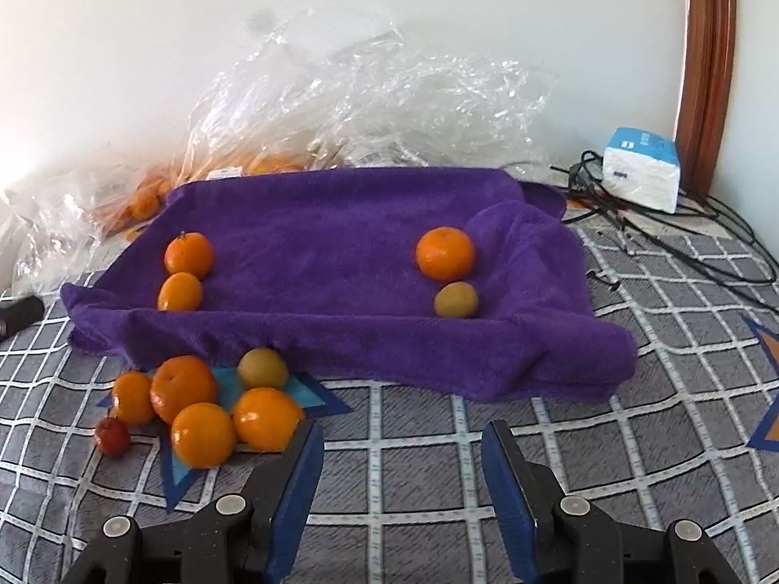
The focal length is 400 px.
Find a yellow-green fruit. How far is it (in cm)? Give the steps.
Position in the image: (457, 300)
Endpoints: (434, 300), (478, 300)
Size in pixels = 478 - 434 = 44 px
Physical size ~ 2.5 cm
Distance = focal length * physical size / size in pixels = 400 * 2.5 / 44 = 22.7 cm
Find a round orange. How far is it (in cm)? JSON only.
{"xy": [267, 417], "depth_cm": 17.6}
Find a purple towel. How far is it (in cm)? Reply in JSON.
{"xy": [314, 274], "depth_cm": 28.4}
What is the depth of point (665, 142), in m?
0.367
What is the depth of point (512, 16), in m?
0.363
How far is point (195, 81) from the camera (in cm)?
39.9
